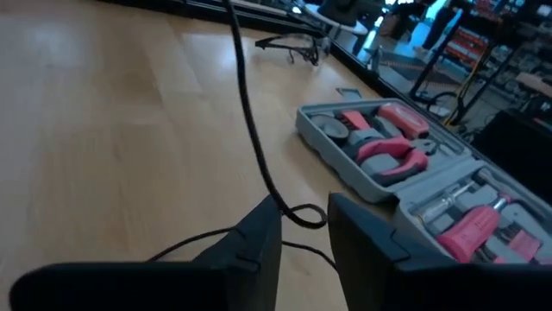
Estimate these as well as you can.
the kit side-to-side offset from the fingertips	6in right
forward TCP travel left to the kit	5in
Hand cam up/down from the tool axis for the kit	Down
